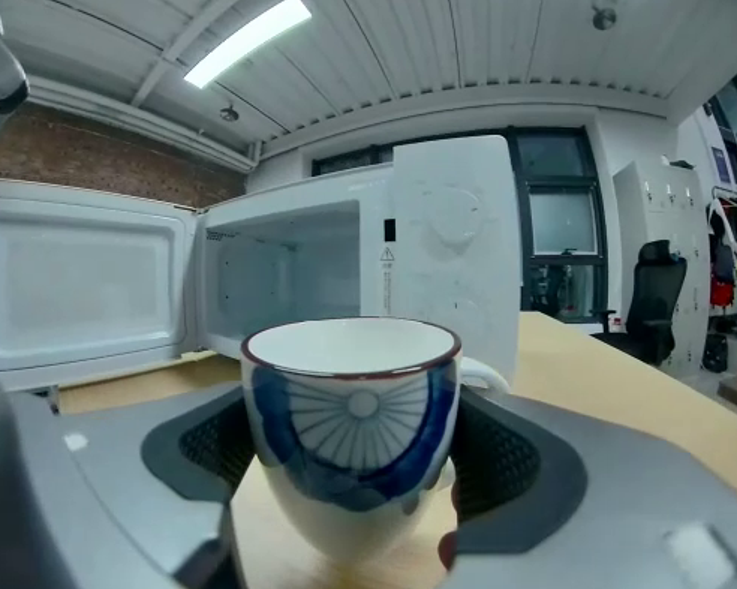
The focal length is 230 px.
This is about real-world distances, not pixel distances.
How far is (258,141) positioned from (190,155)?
98.9 centimetres

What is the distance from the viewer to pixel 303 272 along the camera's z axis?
545mm

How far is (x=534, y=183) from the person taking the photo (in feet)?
6.62

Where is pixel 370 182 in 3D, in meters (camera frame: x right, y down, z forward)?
(0.003, -0.115, 0.217)

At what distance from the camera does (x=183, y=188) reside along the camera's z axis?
220.0 cm

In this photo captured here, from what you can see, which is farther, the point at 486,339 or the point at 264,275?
the point at 264,275

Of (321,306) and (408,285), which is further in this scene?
(321,306)

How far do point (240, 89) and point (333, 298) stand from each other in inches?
108.89

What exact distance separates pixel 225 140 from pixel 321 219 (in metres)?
3.67

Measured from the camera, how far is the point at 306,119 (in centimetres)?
234.5

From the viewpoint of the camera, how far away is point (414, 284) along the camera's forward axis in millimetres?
185

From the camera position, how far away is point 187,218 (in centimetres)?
28.9

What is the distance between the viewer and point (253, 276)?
1.430ft

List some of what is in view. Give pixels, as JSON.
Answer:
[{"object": "cup", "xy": [352, 424]}]

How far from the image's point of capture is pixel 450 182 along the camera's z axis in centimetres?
16.3

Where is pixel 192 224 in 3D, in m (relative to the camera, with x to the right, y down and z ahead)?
(-0.284, -0.111, 0.297)

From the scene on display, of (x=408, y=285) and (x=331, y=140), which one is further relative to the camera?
(x=331, y=140)

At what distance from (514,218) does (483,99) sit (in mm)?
2745
